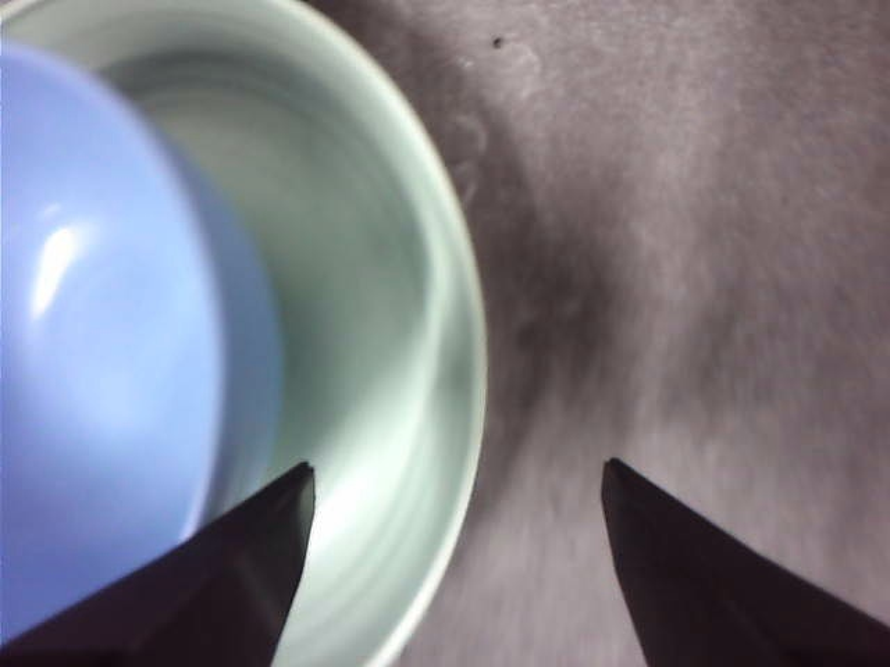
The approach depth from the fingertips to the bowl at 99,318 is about 2.7 in.
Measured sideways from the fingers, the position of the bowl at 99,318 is 4.1 in left.
